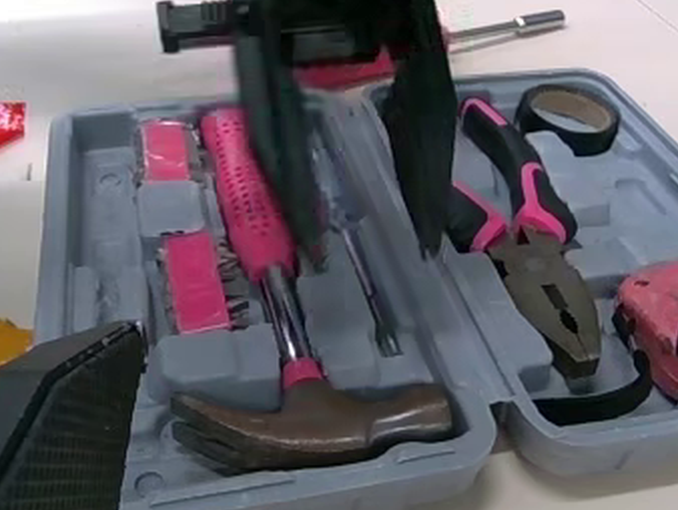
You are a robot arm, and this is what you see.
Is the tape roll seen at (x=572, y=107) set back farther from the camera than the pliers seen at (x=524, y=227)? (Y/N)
Y.
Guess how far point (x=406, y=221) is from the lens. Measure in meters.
About 0.277 meters from the camera.
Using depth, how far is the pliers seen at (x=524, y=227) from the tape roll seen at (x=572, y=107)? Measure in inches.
~3.9 inches
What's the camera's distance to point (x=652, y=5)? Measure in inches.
Depth: 19.3 inches.
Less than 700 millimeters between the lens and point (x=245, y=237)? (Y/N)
Y.
